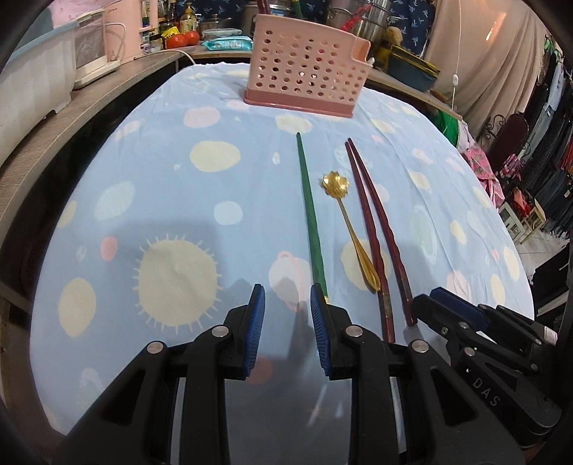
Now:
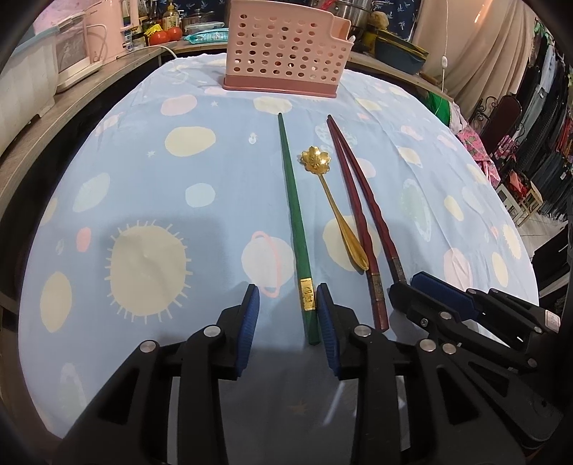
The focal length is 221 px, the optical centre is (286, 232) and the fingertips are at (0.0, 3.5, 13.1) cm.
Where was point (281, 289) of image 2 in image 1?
[303, 304]
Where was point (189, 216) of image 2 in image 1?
[219, 233]
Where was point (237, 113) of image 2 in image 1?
[260, 131]
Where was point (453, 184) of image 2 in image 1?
[459, 208]
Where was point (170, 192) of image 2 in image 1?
[197, 207]
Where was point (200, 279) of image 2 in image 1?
[230, 294]
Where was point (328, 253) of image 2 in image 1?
[346, 274]
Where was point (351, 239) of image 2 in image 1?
[366, 261]
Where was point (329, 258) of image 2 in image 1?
[346, 278]
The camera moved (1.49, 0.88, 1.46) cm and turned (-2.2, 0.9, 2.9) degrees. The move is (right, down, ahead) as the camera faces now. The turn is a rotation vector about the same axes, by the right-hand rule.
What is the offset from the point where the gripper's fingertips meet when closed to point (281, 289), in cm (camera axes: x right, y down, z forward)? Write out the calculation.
Same point in image 1: (303, 304)
Lens distortion: small
Corrected for the turn = (303, 304) rotated by (2.2, -0.9, -2.9) degrees = (303, 294)
Disparity in x = 303 - 281 = 22 px
Pixels from centre = 303 - 286 = 17 px
Depth = (focal length * move right - pixels from centre * move ahead) / disparity = (221 * 1.49 - 17 * 1.46) / 22 = (329.29 - 24.82) / 22 = 304.47 / 22 = 13.8 cm
Right of the camera = (x - centre x) * depth / focal length = (281 - 286) * 13.8 / 221 = -0.3 cm
Down from the camera = (y - centre y) * depth / focal length = (289 - 232) * 13.8 / 221 = 3.6 cm
From the fingertips = (right, down, depth) - fingertips = (-0.3, 3.6, 13.8) - (0.0, 3.5, 13.1) = (-0.3, 0.1, 0.7) cm
Would the fingertips close on that exact spot? maybe
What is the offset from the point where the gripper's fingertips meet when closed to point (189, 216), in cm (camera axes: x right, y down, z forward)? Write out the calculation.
Same point in image 1: (219, 233)
Lens distortion: too large to triangulate
Depth: about 14.6 cm
Right of the camera: about -6.9 cm
Down from the camera: about -1.1 cm
From the fingertips = (right, down, depth) - fingertips = (-6.9, -1.1, 14.6) - (0.0, 3.5, 13.1) = (-6.9, -4.6, 1.5) cm
Would the fingertips close on that exact spot? no
